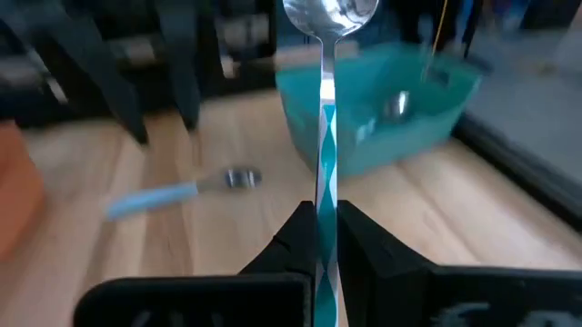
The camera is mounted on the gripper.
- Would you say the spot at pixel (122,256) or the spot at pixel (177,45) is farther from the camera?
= spot at pixel (122,256)
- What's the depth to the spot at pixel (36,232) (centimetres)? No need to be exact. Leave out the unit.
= 28
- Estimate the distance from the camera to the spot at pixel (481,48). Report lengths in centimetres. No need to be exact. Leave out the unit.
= 303
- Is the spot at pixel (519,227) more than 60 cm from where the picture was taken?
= No
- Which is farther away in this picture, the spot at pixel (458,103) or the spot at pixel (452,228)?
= spot at pixel (458,103)
